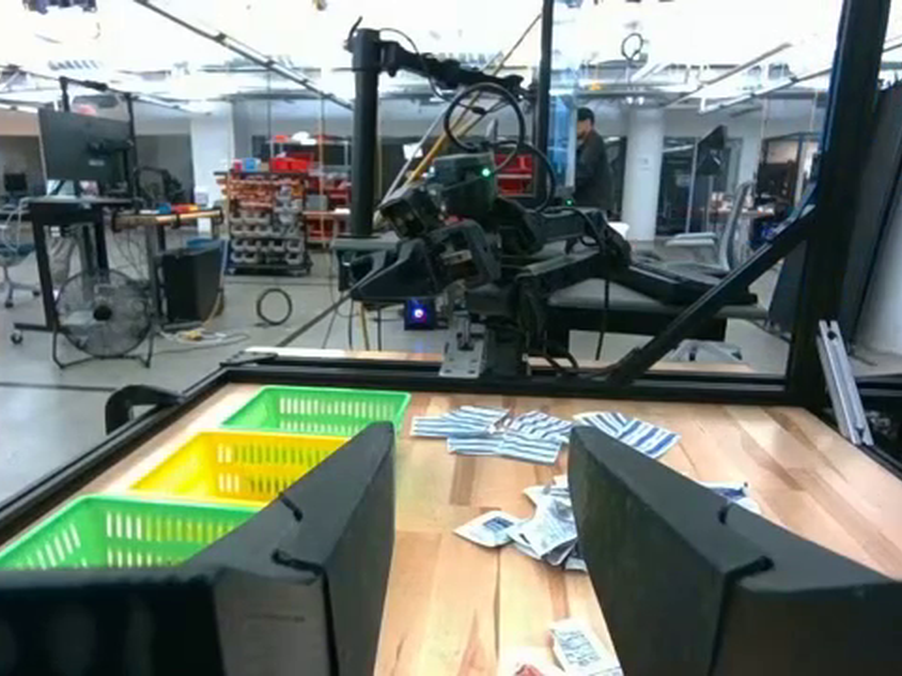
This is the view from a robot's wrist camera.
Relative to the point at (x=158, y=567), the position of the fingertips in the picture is higher.
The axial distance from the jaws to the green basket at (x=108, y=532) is 21.8 centimeters.
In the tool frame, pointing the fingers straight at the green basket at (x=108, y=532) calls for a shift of 21.5 centimeters left and 18.9 centimeters down.
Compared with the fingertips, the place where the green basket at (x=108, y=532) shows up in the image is lower.
